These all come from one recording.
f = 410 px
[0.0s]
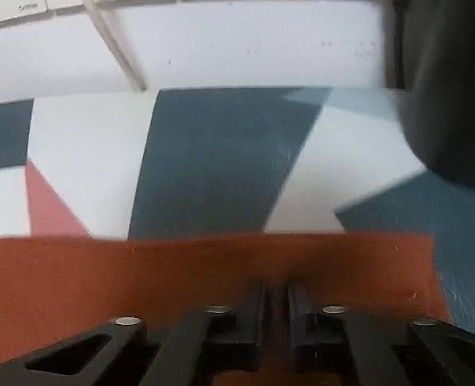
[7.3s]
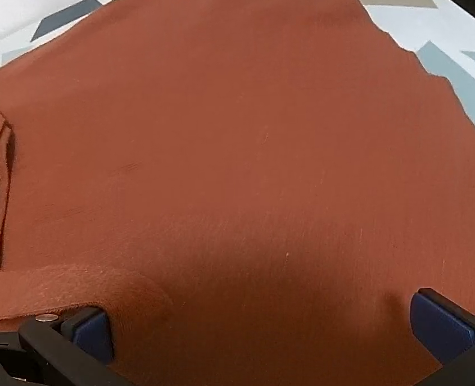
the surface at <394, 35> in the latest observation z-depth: 318 millimetres.
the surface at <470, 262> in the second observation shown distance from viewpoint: 182 millimetres.
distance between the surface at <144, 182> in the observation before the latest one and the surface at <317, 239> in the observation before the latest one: 100 millimetres.
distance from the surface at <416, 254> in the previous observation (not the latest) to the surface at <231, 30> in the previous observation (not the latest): 173 millimetres.
